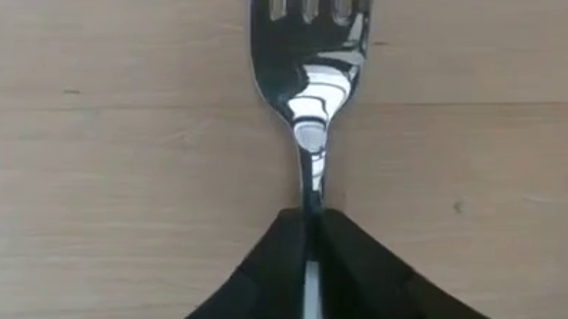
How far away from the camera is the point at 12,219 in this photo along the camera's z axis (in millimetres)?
92

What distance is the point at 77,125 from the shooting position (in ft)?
0.298

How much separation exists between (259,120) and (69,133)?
0.038 m

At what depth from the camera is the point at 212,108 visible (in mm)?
92

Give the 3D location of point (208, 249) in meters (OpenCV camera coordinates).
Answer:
(-0.016, 0.019, 0.098)

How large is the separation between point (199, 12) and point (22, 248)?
0.060 metres

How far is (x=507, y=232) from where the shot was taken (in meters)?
0.103

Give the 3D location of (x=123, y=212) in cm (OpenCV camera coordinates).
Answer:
(-3.3, 1.1, 9.5)

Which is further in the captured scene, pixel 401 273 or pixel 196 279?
pixel 196 279

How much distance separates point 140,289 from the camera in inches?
3.85

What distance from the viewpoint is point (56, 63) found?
0.288 ft

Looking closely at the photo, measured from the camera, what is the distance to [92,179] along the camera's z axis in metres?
0.093

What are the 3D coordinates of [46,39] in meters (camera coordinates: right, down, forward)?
(-0.046, -0.023, 0.087)

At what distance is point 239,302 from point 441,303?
0.028 m

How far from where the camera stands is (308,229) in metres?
0.096

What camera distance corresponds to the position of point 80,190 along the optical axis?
0.306ft

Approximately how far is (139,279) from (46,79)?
0.147 feet

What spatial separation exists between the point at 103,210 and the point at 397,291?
6.0 cm

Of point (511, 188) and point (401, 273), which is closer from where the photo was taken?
point (401, 273)

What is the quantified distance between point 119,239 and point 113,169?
1.5 cm
